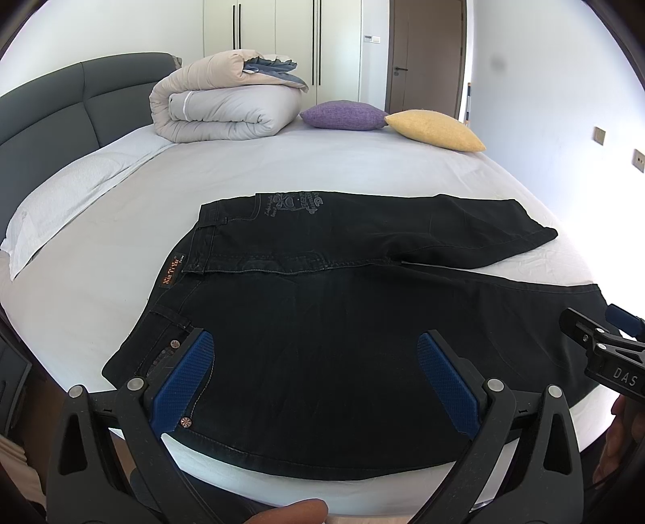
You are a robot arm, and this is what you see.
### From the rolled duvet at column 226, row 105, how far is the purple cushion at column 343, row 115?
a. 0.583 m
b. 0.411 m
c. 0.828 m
a

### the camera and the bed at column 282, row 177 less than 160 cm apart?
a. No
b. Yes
b

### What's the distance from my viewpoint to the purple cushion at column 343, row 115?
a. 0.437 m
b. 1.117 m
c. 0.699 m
b

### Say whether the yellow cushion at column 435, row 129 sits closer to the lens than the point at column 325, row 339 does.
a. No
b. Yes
a

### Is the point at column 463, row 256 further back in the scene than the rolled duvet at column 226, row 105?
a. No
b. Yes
a

